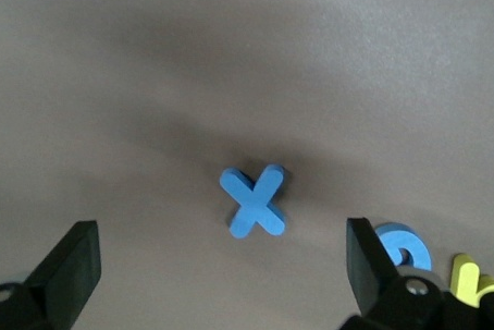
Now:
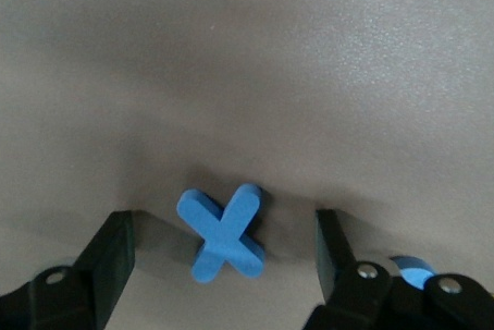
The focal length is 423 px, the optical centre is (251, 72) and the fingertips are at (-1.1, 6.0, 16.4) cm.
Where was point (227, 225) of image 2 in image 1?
[258, 194]
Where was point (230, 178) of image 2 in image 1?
[257, 154]
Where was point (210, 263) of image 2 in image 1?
[244, 223]
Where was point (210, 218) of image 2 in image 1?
[244, 189]
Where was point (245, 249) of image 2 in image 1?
[271, 214]
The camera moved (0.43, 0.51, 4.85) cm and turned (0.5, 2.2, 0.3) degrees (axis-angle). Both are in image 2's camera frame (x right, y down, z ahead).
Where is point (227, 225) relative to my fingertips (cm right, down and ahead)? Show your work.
Same point in image 1: (258, 194)
Lens distortion: small
Corrected for the turn = (258, 194) rotated by (-0.5, -2.2, -0.3) degrees = (242, 198)
Shift in y = 198 - 225 = -27 px
Pixels from centre = 198 - 72 = 126 px
Depth = (focal length * move down - pixels from centre * move ahead) / shift = (423 * 0.51 - 126 * 4.85) / (-27) = (215.73 - 611.1) / (-27) = -395.37 / (-27) = 14.6 cm
Right of the camera = (x - centre x) * depth / focal length = (227 - 251) * 14.6 / 423 = -0.8 cm
Down from the camera = (y - centre y) * depth / focal length = (225 - 72) * 14.6 / 423 = 5.3 cm
Offset = (right, down, depth) - fingertips = (-0.8, 5.3, 14.6) - (-1.1, 6.0, 16.4) = (0.3, -0.7, -1.8) cm
Between the fingers? yes
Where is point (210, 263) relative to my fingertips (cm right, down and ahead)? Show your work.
Same point in image 1: (244, 223)
Lens distortion: small
Corrected for the turn = (244, 223) rotated by (-0.5, -2.2, -0.3) degrees = (228, 227)
Shift in y = 227 - 263 = -36 px
Pixels from centre = 227 - 72 = 155 px
Depth = (focal length * move down - pixels from centre * move ahead) / shift = (423 * 0.51 - 155 * 4.85) / (-36) = (215.73 - 751.75) / (-36) = -536.02 / (-36) = 14.9 cm
Right of the camera = (x - centre x) * depth / focal length = (210 - 251) * 14.9 / 423 = -1.4 cm
Down from the camera = (y - centre y) * depth / focal length = (263 - 72) * 14.9 / 423 = 6.7 cm
Offset = (right, down, depth) - fingertips = (-1.4, 6.7, 14.9) - (-1.1, 6.0, 16.4) = (-0.3, 0.7, -1.5) cm
Between the fingers? yes
